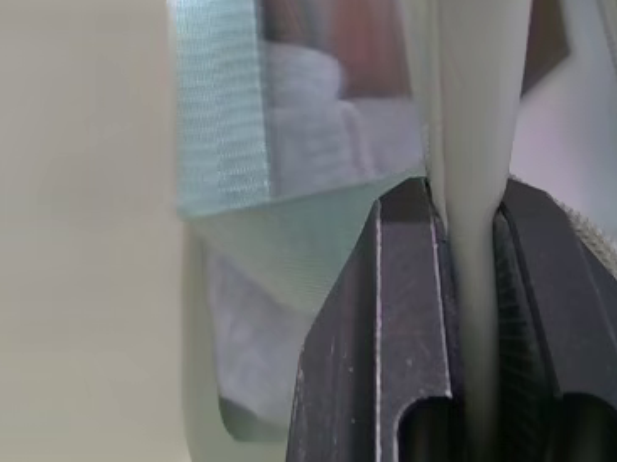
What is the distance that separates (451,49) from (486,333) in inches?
1.27

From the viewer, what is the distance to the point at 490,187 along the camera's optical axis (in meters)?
0.074

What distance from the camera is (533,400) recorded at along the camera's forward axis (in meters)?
0.061

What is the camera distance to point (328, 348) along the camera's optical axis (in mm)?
63

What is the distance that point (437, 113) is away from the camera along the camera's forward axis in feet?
0.250

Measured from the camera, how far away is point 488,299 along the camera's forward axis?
0.231ft

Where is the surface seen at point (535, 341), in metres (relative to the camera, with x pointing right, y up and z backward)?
(0.021, -0.010, -0.061)

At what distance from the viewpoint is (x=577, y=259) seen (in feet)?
0.220

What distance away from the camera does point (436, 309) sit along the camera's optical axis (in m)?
0.063

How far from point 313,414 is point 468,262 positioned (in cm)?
2.5

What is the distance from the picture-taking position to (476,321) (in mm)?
70

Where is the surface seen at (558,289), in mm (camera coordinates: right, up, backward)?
(25, -6, -64)

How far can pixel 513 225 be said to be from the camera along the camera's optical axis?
70 millimetres

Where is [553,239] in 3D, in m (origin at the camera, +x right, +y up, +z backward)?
(0.026, -0.001, -0.069)
